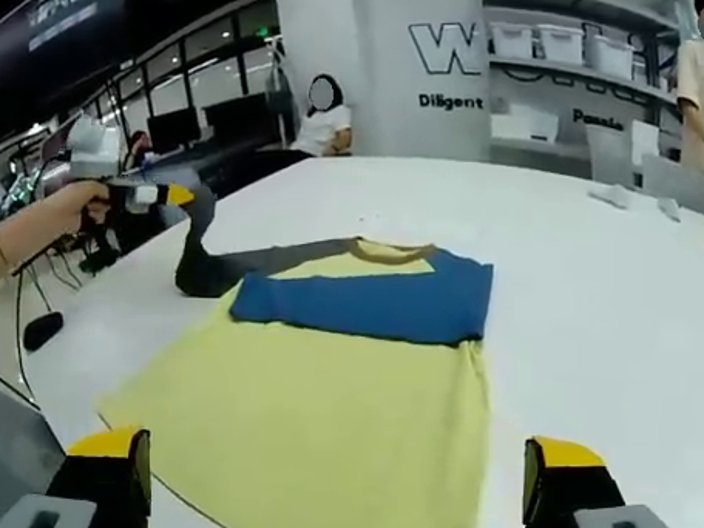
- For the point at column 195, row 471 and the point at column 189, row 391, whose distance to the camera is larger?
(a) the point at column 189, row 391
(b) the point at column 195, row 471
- a
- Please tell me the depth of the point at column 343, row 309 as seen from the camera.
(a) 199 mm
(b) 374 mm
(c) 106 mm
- b
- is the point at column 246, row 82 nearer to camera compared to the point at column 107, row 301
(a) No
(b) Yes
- a
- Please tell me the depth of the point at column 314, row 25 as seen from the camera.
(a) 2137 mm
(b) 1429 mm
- a
